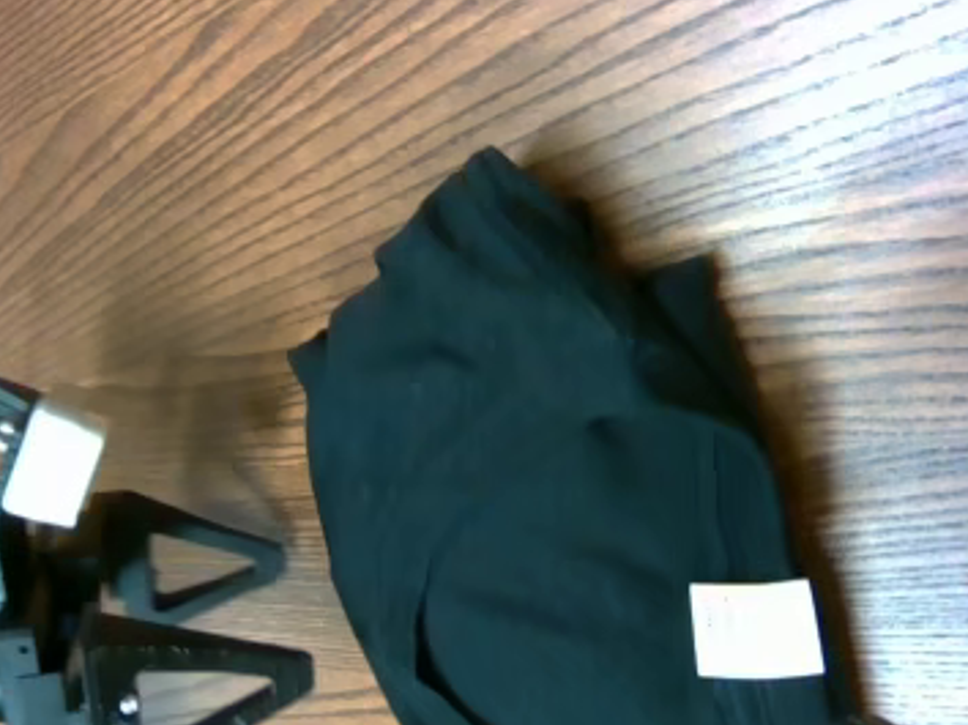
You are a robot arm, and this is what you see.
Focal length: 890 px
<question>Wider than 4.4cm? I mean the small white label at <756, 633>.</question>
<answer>No</answer>
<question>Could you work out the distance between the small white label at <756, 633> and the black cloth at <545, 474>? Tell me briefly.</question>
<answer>Looks like 7.6cm.</answer>
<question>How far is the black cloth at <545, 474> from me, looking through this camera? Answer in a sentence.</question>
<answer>The depth is 27.8cm.</answer>
